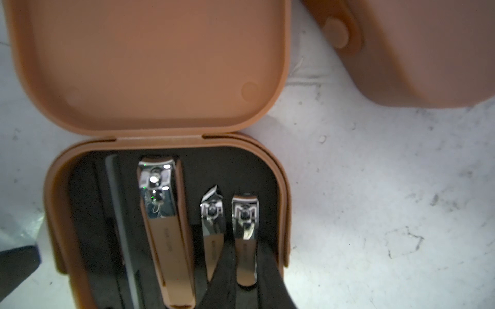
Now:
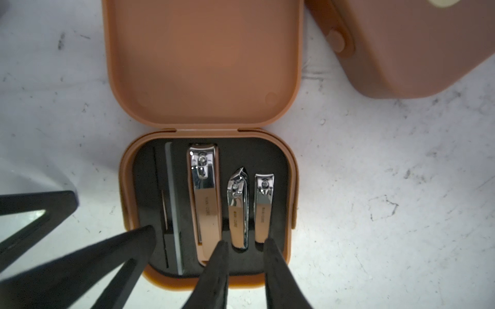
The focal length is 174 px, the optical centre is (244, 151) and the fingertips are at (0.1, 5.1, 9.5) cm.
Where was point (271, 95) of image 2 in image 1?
[249, 86]
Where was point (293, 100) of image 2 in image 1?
[279, 93]
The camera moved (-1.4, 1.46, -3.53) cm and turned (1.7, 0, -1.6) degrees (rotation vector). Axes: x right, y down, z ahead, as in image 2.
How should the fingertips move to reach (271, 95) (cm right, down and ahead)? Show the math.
In image 1: (249, 86)
Lens distortion: small
Without the rotation = (249, 86) rotated by (-1.7, 0, 1.6) degrees = (251, 92)
Shift in x = 251 - 271 = -20 px
Pixels from centre = 251 - 244 = 7 px
Depth = (focal length * move right - pixels from centre * move ahead) / shift = (174 * (-1.4) - 7 * (-3.53)) / (-20) = (-243.6 - (-24.71)) / (-20) = -218.89 / (-20) = 10.9 cm
Right of the camera: about 1.7 cm
Down from the camera: about -3.3 cm
From the fingertips = (right, down, depth) - fingertips = (1.7, -3.3, 10.9) - (0.1, 5.1, 9.5) = (1.6, -8.4, 1.4) cm
If I closed now, would that point be between the fingertips? no
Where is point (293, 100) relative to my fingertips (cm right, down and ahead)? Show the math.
In image 1: (279, 93)
Lens distortion: small, but non-square pixels can throw off triangulation
Estimated depth: about 10.0 cm
Right of the camera: about 2.8 cm
Down from the camera: about -2.7 cm
From the fingertips = (right, down, depth) - fingertips = (2.8, -2.7, 10.0) - (0.1, 5.1, 9.5) = (2.7, -7.8, 0.5) cm
If I closed now, would that point be between the fingertips? no
